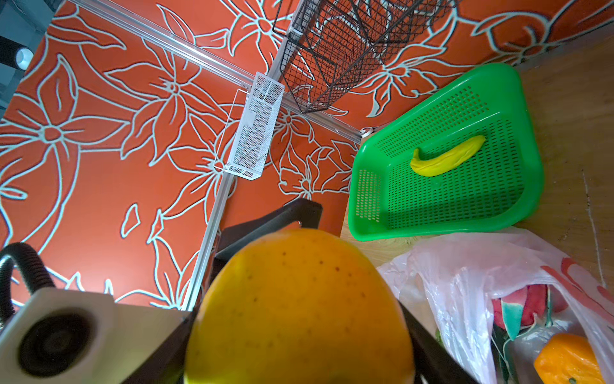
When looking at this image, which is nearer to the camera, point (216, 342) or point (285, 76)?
point (216, 342)

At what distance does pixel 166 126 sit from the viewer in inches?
24.43

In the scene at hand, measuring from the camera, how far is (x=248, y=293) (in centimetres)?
6.5

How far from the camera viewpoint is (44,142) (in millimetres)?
518

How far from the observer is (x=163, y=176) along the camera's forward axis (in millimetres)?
610

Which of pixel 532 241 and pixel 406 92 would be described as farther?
pixel 406 92

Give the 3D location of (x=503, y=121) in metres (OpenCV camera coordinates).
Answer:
(0.373, -0.110, 0.393)

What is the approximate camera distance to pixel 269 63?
23.75 inches

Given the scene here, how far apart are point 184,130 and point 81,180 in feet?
0.880

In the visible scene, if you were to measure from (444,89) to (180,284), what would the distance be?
77.9cm

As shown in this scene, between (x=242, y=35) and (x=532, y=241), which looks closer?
(x=532, y=241)

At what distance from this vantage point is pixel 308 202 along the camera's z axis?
11.7 centimetres

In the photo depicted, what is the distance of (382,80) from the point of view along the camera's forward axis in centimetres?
56.4

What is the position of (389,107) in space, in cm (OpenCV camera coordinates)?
(27.5, -22.4, 65.5)

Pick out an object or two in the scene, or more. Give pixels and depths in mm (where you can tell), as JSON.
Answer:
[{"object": "basket", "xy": [432, 229]}, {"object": "banana", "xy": [446, 159], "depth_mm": 438}]

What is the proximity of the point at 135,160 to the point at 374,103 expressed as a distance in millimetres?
706

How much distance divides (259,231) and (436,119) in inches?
19.26

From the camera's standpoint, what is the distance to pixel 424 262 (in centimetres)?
21.1
